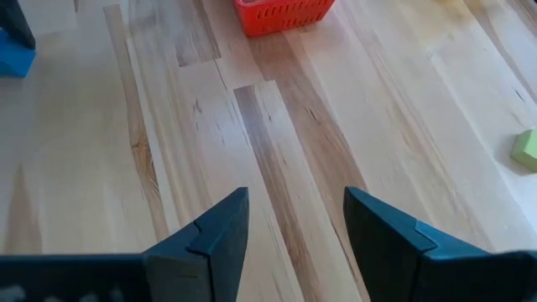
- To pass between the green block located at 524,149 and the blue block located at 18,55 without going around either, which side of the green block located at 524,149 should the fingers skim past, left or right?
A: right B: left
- B
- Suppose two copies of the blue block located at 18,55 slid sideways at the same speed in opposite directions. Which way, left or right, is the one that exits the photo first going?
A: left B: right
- A
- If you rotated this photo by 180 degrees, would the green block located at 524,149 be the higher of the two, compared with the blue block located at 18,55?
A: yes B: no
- A
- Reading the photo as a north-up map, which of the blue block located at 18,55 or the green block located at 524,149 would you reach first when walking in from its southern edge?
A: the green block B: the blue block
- A
